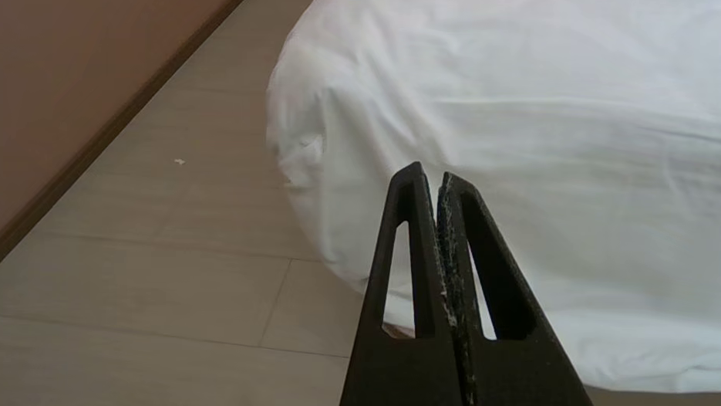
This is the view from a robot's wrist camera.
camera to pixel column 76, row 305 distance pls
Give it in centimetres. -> 91.9 centimetres
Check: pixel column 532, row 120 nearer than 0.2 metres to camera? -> No
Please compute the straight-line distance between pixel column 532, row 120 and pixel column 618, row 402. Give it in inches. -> 20.8 inches
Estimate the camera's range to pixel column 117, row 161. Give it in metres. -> 1.217 metres
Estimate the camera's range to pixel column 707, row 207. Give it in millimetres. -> 362 millimetres
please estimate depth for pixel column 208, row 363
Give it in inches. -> 32.1 inches
